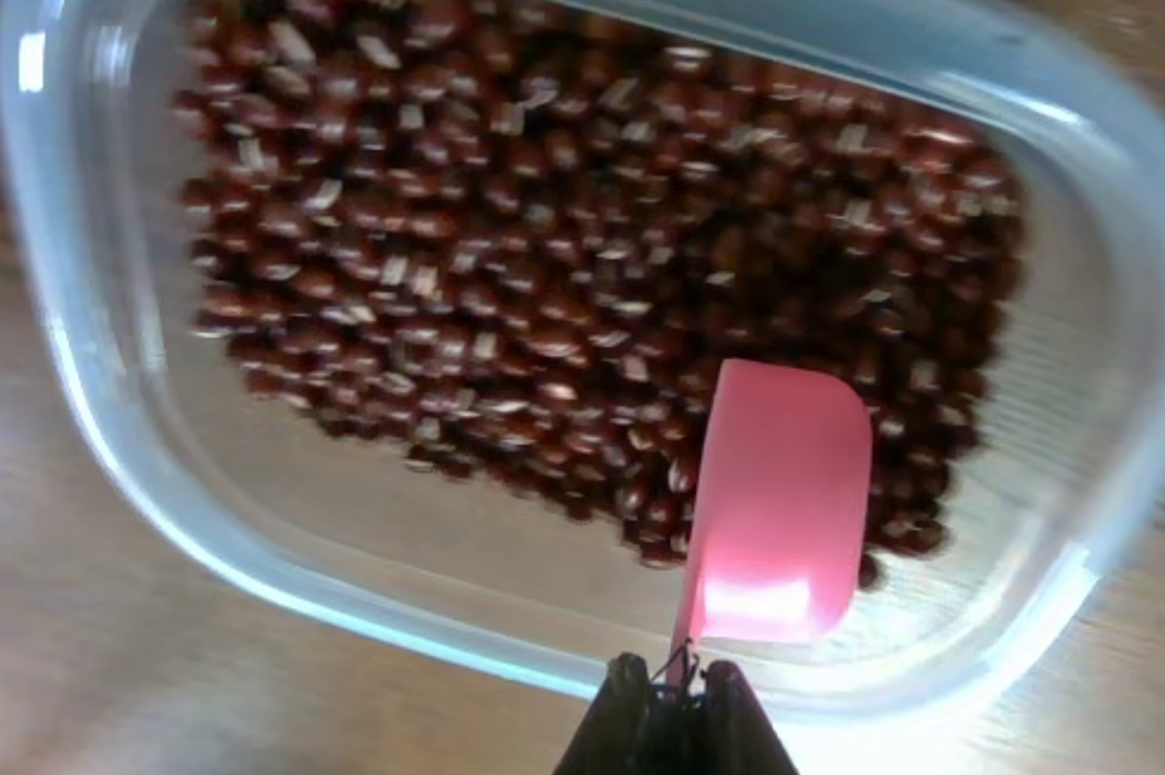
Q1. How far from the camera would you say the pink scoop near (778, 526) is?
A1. 112 millimetres

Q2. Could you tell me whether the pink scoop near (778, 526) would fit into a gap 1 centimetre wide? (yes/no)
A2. no

